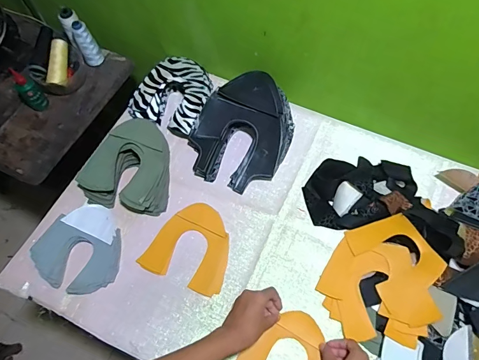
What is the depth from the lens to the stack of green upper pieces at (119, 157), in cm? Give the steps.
Edge pixels: (138, 118), (138, 213)
Actual size across the view: about 19.5 cm
Size in the image = 213 - 118 = 95 px
Focal length: about 360 px
Distance from the camera = focal length * actual size / size in the image = 360 * 19.5 / 95 = 73.9 cm
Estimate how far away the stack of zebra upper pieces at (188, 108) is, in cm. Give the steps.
Edge pixels: (192, 60), (157, 124)
Actual size across the view: about 16.3 cm
Size in the image = sqrt((192 - 157)^2 + (124 - 60)^2) = 73 px
Distance from the camera = focal length * actual size / size in the image = 360 * 16.3 / 73 = 80.4 cm
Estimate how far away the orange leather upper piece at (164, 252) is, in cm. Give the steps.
Edge pixels: (140, 255), (220, 291)
Actual size across the view: about 16.7 cm
Size in the image = sqrt((220 - 140)^2 + (291 - 255)^2) = 88 px
Distance from the camera = focal length * actual size / size in the image = 360 * 16.7 / 88 = 68.3 cm
